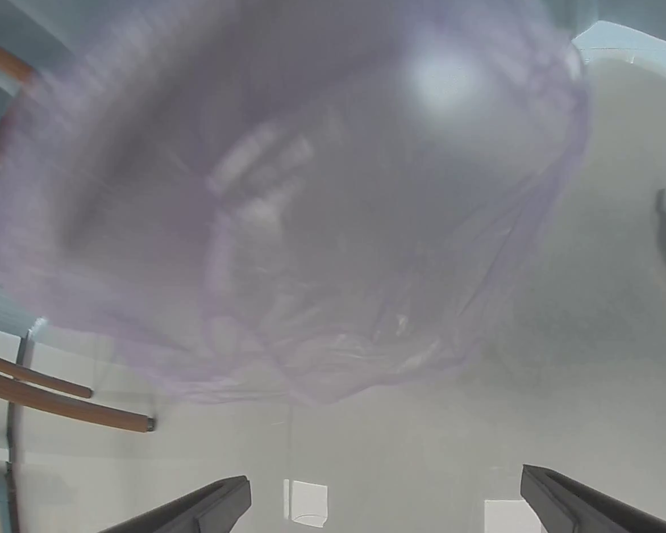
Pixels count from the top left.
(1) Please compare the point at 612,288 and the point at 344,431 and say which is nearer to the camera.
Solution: The point at 612,288.
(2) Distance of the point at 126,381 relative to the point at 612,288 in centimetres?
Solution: ~74.9 cm.
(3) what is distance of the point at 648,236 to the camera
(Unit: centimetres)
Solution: ~16.9 cm.
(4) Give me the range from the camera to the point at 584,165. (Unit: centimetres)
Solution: ~23.0 cm.
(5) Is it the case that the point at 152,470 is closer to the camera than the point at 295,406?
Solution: Nope.
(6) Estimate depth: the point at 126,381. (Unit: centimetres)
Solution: ~50.4 cm.
